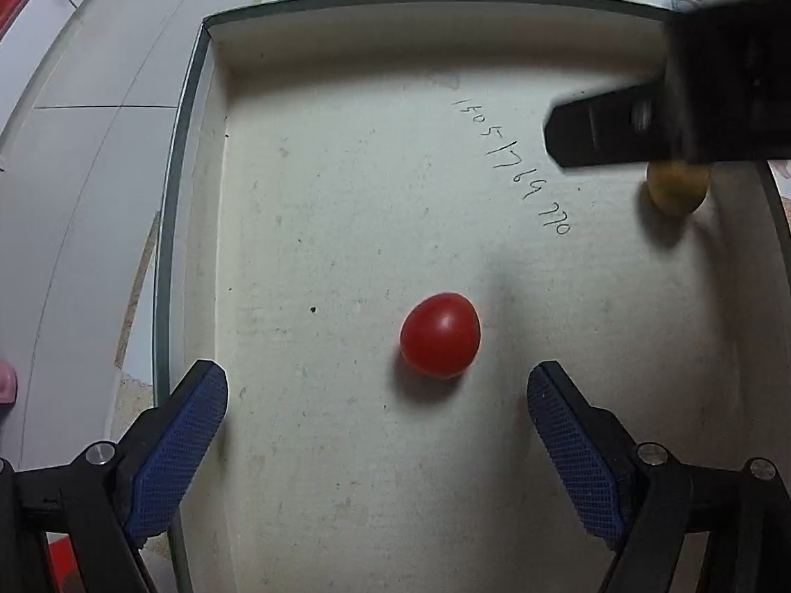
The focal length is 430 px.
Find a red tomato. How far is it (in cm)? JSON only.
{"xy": [440, 334], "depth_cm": 11.3}
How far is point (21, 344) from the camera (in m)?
0.748
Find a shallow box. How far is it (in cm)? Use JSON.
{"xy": [512, 503], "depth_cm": 11.3}
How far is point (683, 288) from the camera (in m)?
0.130
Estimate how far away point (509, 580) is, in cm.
10.5
